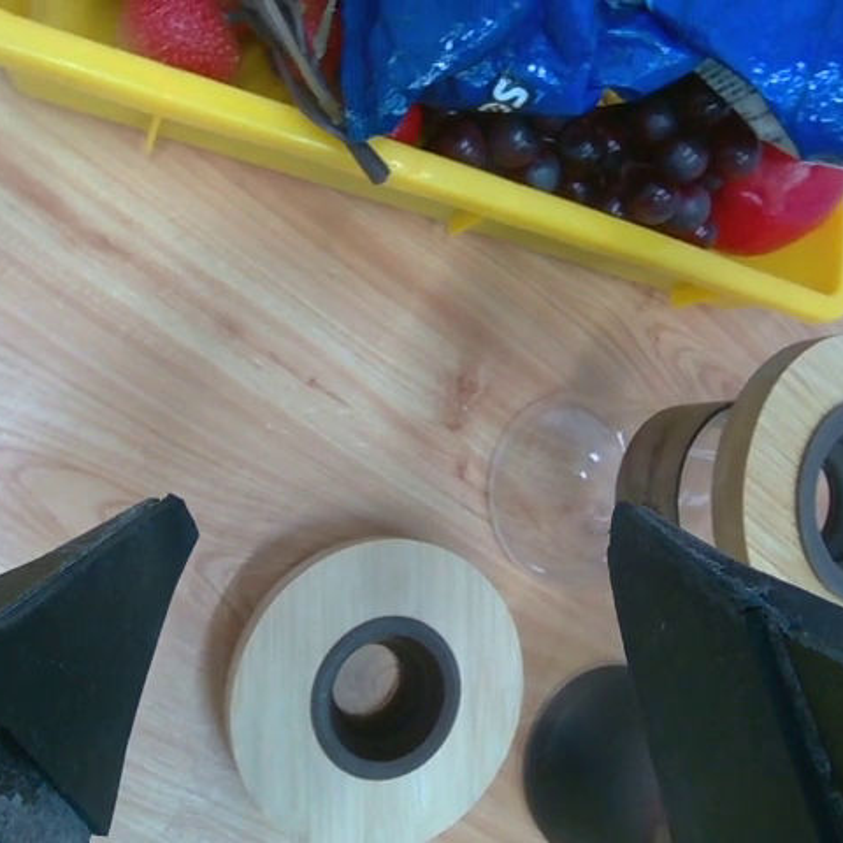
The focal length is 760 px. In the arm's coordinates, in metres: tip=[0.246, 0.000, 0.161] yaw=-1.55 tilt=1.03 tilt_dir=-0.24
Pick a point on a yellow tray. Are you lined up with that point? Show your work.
Yellow tray: at (44, 36)
Spot straight below the gripper: (230, 502)
Offset right in the image ≈ -0.069 m
Offset up in the image ≈ 0.130 m
Image right, in the arm's axes = (cos(yaw), sin(yaw)) = (cos(-1.55), sin(-1.55)) = (0.021, -1.000)
Image up, in the arm's axes = (-sin(yaw), cos(yaw)) = (1.000, 0.021)
Move = offset right * image right + offset up * image up = -0.069 * (0.021, -1.000) + 0.130 * (1.000, 0.021) = (0.129, 0.072) m
Target = tip + move = (0.246, 0.000) + (0.129, 0.072) = (0.375, 0.072) m
Distance to move = sqrt(0.129^2 + 0.072^2) = 0.148 m
Lined up (within 0.02 m)? 0.148 >= 0.02, so no
